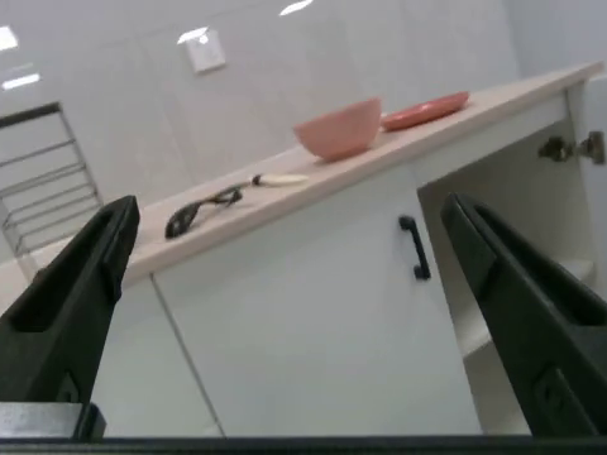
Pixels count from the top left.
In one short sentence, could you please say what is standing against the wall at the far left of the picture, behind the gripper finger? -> It is a metal wire rack.
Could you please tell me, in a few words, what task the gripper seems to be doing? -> Opening or closing a cabinet
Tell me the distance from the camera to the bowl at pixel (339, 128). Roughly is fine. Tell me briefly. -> The camera is 0.64m from the bowl at pixel (339, 128).
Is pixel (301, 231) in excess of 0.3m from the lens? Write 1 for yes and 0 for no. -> 1
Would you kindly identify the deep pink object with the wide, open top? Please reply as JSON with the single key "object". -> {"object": "bowl"}
